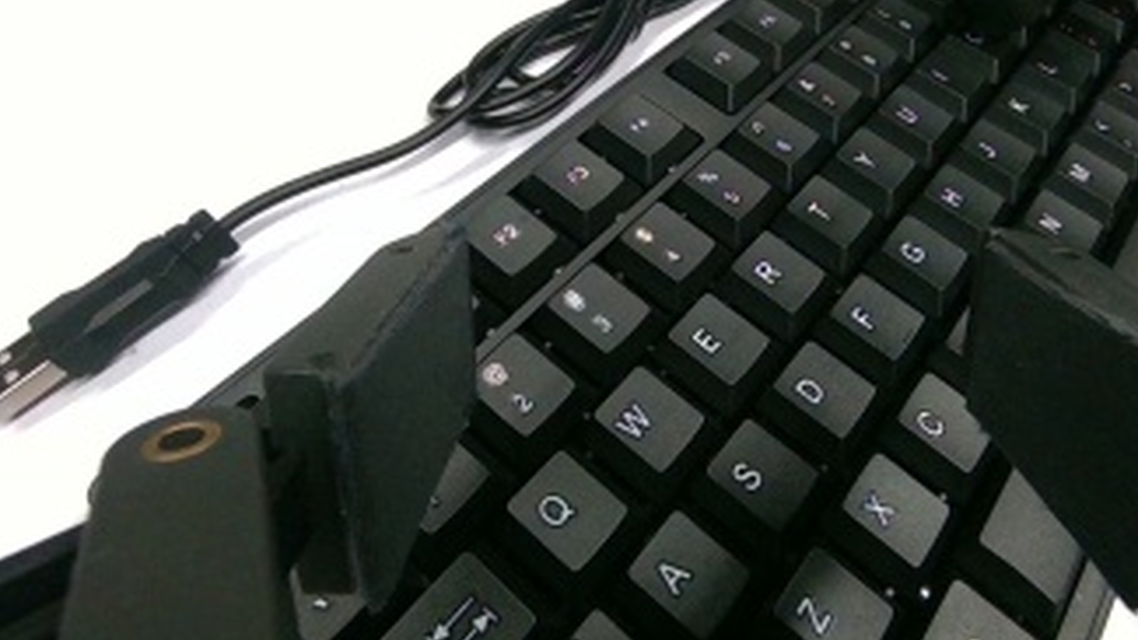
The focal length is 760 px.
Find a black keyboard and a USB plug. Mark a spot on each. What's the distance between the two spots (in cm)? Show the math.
Black keyboard: at (730, 480), depth ≈ 11.7 cm
USB plug: at (106, 313), depth ≈ 13.2 cm
Gap in the image plane ≈ 11.0 cm
Depth gap = 13.2 − 11.7 = 1.5 cm
Straight-line distance = √(gap in the image plane² + depth gap²) = √(11.0² + 1.5²) = 11.1 cm
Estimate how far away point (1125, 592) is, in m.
0.071
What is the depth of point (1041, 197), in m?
0.161
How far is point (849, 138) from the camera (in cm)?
17.1
